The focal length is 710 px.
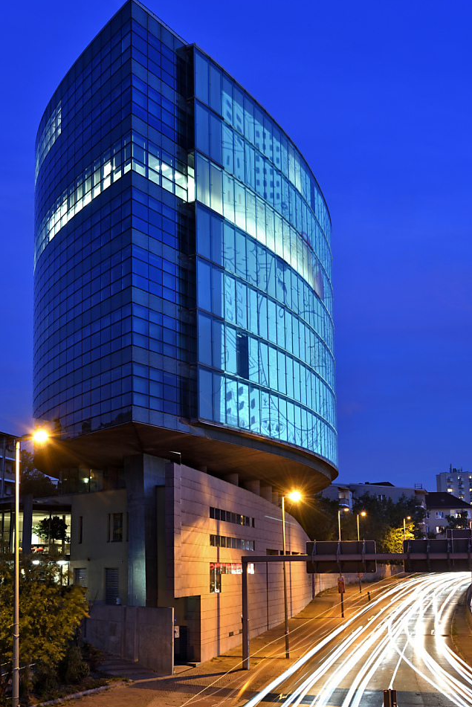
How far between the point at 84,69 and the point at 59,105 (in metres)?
6.41

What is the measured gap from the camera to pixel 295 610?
253ft

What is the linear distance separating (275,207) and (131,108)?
19966mm

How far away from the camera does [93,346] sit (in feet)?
169

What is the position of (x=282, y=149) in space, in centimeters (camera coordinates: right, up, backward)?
(445, 1964, -6882)

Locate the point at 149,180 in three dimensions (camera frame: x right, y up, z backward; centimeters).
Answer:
(-602, 1209, -4987)

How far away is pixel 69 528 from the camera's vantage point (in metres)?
66.4

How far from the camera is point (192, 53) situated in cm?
5412

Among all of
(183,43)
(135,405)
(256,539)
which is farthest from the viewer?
(256,539)

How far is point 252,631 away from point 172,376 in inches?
978

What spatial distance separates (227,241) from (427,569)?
92.9 ft

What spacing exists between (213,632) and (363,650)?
10.7m

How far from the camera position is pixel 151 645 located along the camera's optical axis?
4247 centimetres

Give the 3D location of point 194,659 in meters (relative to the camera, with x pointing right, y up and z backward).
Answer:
(-2.65, -19.47, -45.15)

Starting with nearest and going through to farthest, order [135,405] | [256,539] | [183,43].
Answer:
[135,405]
[183,43]
[256,539]

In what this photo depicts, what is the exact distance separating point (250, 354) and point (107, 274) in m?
13.9

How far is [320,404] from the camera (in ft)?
245

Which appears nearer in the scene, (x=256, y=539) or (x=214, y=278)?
(x=214, y=278)

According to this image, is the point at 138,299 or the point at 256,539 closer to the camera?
the point at 138,299

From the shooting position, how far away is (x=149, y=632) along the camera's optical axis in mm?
42854

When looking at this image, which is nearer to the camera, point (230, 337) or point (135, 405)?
point (135, 405)

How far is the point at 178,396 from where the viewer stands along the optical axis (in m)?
49.6

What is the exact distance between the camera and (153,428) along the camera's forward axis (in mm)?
47268
